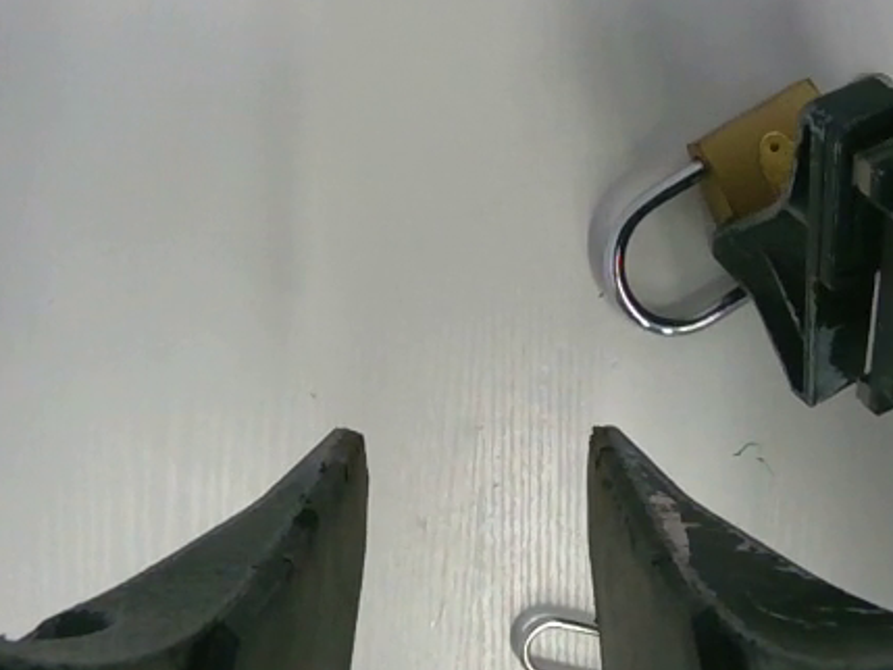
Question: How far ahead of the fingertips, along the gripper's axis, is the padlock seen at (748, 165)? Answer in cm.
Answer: 17 cm

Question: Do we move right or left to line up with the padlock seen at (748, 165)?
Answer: Right

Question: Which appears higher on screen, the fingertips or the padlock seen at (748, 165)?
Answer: The padlock seen at (748, 165)

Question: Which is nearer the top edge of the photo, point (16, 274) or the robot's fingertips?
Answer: Point (16, 274)

